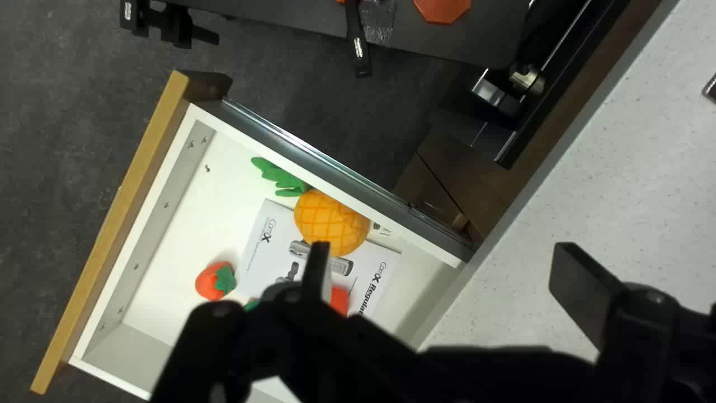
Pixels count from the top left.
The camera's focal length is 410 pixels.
Range to the printed white sheet near (358, 283)? Report lengths in mm.
613 mm

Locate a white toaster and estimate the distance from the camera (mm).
I can't find the white toaster in this picture.

